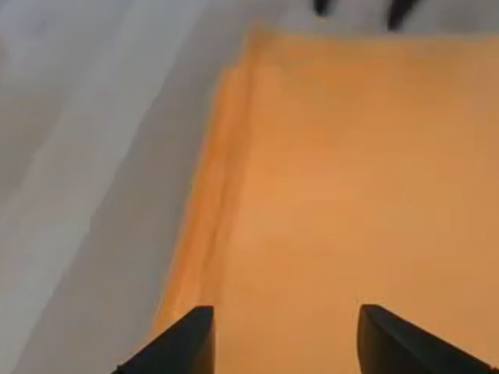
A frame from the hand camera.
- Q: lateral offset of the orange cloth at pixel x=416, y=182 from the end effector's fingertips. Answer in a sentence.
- The arm's lateral step to align the jaws with the orange cloth at pixel x=416, y=182 is 0.057 metres right.
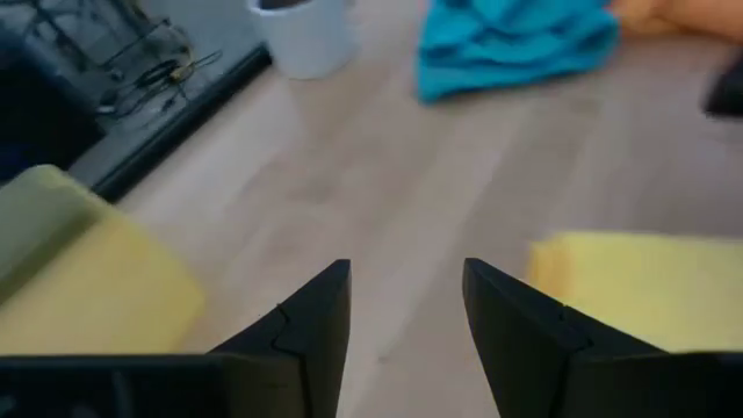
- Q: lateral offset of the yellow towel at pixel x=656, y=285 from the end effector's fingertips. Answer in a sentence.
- The arm's lateral step to align the jaws with the yellow towel at pixel x=656, y=285 is 0.144 metres right.
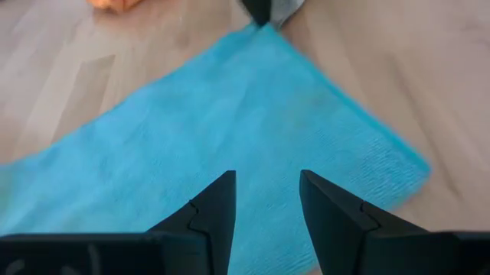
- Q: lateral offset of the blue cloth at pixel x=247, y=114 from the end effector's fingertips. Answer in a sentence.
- The arm's lateral step to align the jaws with the blue cloth at pixel x=247, y=114 is 0.010 metres left.
